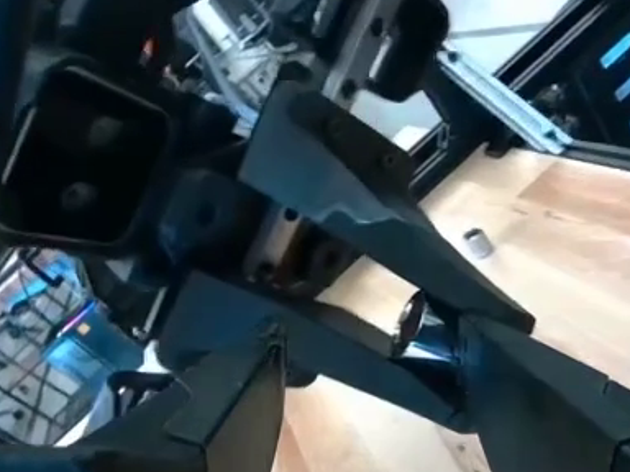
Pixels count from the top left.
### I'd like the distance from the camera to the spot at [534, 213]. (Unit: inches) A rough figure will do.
16 in

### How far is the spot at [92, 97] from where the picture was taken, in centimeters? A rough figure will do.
13 cm

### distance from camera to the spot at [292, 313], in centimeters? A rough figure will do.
13 cm

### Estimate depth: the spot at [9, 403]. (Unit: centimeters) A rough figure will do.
278 cm

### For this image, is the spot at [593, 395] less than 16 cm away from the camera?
yep

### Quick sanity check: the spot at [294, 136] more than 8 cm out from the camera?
yep

